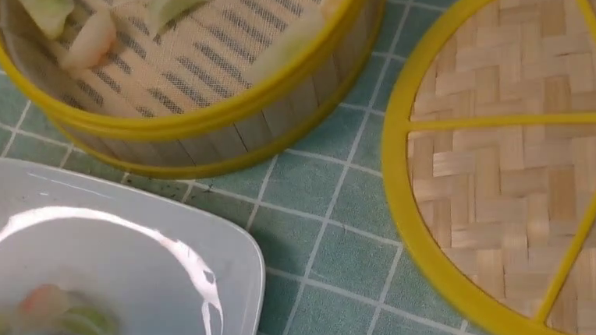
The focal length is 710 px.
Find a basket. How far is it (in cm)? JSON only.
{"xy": [193, 124], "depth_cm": 40.4}
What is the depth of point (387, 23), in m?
0.469
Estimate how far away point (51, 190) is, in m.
0.483
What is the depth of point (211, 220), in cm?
43.5
